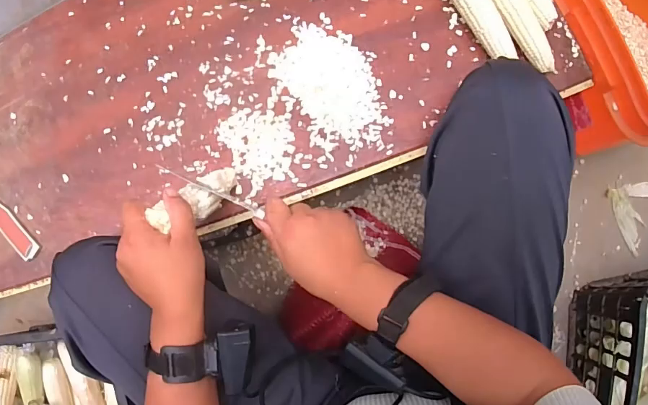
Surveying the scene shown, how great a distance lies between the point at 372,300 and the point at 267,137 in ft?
0.760

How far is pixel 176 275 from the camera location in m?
0.367

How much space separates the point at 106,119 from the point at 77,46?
0.419ft

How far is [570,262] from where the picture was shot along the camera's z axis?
2.566 feet

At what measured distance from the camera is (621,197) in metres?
0.774

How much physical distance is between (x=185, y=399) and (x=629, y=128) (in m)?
0.652

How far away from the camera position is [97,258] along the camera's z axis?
0.402 meters

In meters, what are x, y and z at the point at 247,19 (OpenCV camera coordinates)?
(-0.090, -0.234, 0.524)

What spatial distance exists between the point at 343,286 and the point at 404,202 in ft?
1.374

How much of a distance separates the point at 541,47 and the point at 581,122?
20.3cm

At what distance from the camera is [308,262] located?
1.318ft

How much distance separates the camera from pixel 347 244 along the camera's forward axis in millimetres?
405

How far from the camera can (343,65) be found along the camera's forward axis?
52.0 cm

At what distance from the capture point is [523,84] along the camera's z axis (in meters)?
0.389

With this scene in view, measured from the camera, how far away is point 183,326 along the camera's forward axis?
36.8cm

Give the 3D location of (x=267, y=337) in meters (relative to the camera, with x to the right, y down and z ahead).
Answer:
(-0.061, 0.158, 0.498)

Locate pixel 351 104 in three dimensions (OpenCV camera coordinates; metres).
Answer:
(0.035, -0.114, 0.515)
